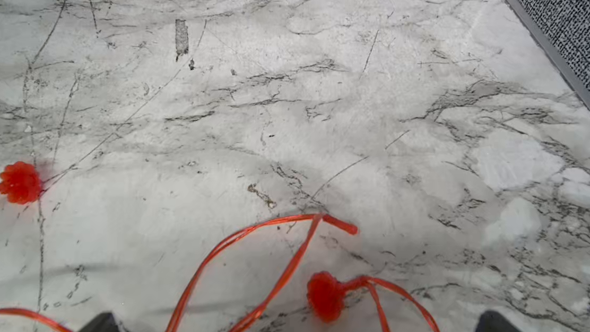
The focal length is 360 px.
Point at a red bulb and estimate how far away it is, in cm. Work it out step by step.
Pixel: (19, 178)
Opposite edges: (20, 161), (21, 203)
Size in pixels = sqrt((21 - 20)**2 + (203 - 161)**2) = 42 px
Real size ~ 2.0 cm
Distance from the camera = focal length * real size / size in pixels = 360 * 2.0 / 42 = 17.1 cm
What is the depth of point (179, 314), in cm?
15.9
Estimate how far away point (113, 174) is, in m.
0.20
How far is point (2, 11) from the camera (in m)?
0.28
